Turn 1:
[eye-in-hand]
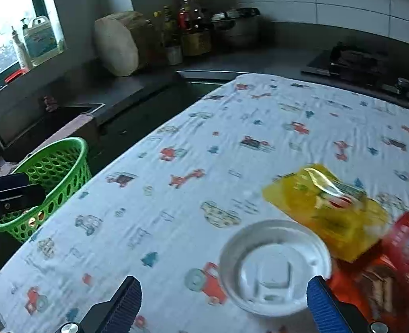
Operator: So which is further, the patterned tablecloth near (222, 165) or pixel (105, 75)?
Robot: Pixel (105, 75).
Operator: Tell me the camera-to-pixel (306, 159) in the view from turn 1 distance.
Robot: 12.4in.
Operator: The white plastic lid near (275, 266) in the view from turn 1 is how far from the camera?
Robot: 7.9in.
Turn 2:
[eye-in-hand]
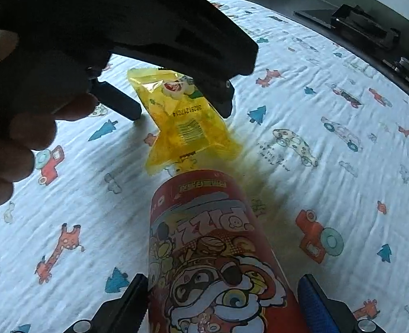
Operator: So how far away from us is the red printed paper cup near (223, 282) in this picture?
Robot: 3.1in.
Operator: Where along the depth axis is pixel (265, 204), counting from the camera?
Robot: 7.2in.
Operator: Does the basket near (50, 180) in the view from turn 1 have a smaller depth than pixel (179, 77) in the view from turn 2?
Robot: No.
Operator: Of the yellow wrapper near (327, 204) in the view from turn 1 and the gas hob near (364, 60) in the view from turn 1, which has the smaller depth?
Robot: The yellow wrapper.
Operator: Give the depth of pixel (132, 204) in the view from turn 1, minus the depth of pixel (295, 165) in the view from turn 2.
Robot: 4.1in.
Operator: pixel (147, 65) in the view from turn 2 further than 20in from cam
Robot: No.
